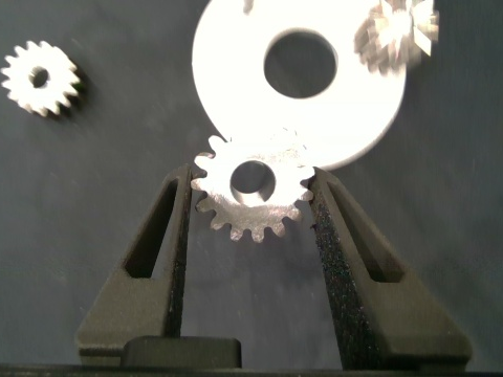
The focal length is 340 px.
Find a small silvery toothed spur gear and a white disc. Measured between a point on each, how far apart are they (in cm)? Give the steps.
Small silvery toothed spur gear: at (43, 80), depth ≈ 21.1 cm
White disc: at (341, 119), depth ≈ 22.0 cm
Offset across the image ≈ 19.0 cm
Depth offset = 22.0 - 21.1 = 0.9 cm
Straight-line distance = √(offset across the image² + depth offset²) = √(19.0² + 0.9²) = 19.0 cm
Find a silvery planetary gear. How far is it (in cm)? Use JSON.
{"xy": [396, 32], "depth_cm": 19.2}
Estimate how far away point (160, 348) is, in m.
0.062
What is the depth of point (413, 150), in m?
0.227
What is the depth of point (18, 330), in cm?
22.3
